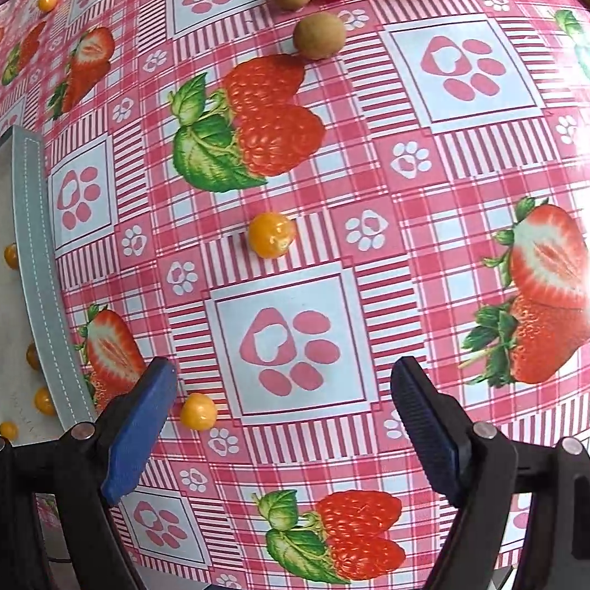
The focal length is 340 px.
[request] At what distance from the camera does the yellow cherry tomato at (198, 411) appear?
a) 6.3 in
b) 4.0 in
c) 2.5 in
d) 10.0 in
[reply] a)
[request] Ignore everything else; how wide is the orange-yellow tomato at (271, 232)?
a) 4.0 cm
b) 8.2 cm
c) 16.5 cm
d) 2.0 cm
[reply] d)
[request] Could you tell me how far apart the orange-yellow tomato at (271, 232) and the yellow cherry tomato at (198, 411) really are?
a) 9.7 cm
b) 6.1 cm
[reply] a)
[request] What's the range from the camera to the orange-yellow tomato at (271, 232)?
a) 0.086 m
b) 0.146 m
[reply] b)
